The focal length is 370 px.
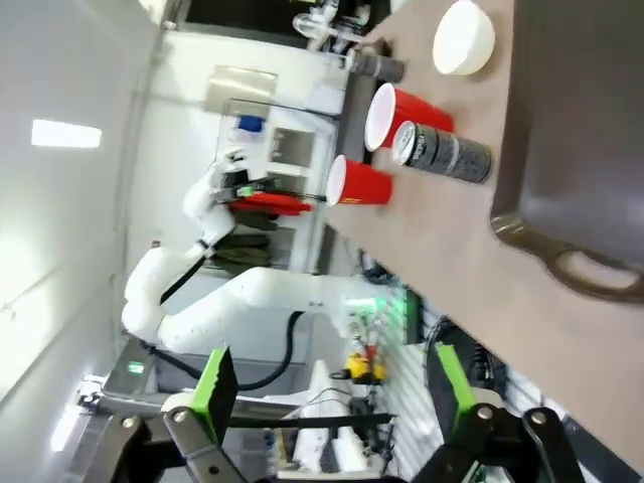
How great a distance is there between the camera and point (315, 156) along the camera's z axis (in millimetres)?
4250

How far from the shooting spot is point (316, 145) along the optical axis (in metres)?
4.210

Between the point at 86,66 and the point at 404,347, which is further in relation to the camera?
the point at 86,66

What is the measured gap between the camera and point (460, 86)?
1.573ft

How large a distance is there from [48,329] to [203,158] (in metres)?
2.535

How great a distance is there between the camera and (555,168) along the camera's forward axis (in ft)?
0.980

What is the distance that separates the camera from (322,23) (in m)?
2.478

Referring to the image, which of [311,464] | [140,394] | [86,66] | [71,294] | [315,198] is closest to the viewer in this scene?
[311,464]

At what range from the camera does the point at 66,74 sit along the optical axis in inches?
76.97

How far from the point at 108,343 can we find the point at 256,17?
4167 mm

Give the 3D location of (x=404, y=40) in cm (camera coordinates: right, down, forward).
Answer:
(16.6, -45.3, 69.2)

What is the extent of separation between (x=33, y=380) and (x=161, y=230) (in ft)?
8.017

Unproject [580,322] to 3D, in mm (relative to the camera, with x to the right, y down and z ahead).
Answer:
(217, 63, 257)

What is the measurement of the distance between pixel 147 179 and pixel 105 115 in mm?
1256

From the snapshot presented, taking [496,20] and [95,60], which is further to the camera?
[95,60]

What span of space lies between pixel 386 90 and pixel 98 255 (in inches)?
143.99

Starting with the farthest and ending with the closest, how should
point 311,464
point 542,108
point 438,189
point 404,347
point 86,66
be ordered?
point 86,66
point 311,464
point 404,347
point 438,189
point 542,108

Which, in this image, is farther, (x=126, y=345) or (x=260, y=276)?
(x=126, y=345)

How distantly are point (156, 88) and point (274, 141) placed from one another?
5.118ft

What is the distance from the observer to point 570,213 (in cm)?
28.1

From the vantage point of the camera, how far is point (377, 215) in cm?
75.6

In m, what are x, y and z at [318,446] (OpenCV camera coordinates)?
(-0.030, 0.675, 1.132)

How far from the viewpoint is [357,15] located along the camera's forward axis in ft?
8.759
